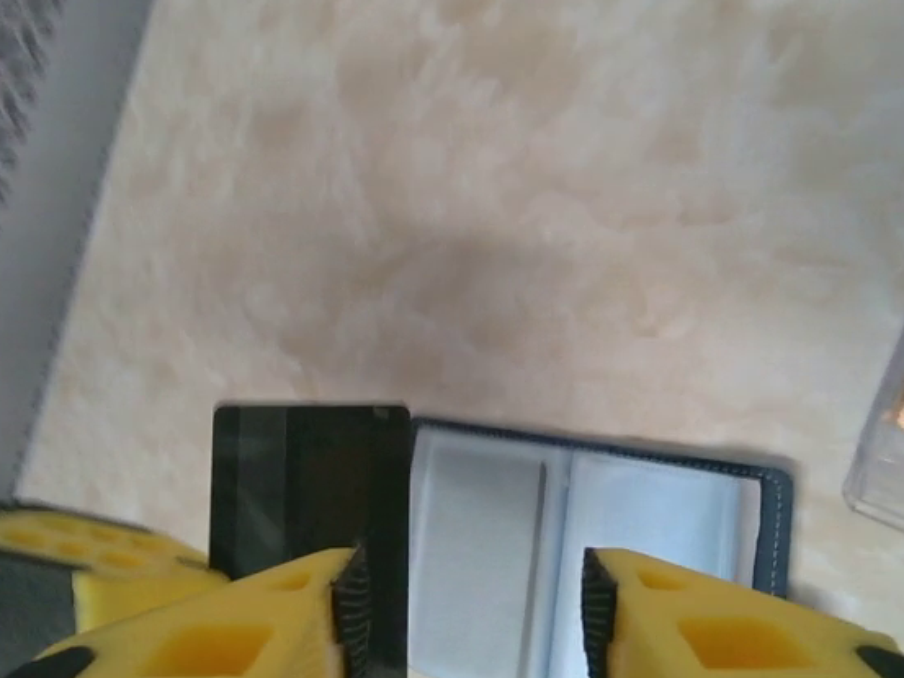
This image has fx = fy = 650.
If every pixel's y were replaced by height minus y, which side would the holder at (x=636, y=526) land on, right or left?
right
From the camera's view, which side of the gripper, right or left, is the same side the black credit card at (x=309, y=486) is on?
left
